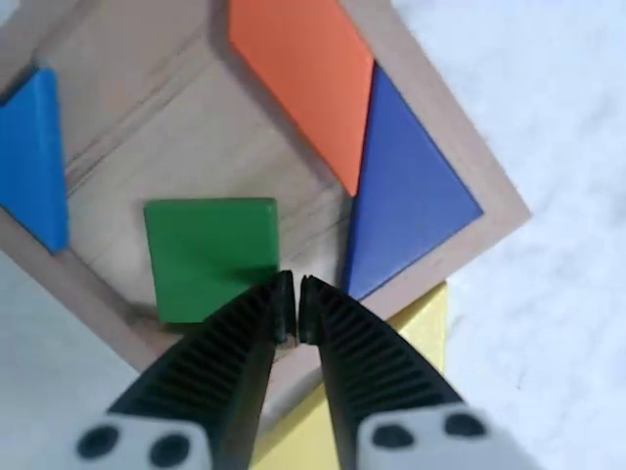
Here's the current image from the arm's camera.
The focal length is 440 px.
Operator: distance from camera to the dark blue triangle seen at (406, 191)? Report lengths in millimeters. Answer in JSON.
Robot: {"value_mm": 122}
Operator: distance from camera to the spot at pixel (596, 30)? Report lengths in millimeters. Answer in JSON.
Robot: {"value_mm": 111}
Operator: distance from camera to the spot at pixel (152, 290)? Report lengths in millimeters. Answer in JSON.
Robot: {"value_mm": 136}
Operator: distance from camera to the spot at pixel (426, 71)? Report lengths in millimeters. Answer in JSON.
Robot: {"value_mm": 113}
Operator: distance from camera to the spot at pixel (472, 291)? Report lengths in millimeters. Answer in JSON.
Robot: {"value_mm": 135}
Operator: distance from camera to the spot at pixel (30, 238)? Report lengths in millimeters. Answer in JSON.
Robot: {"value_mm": 128}
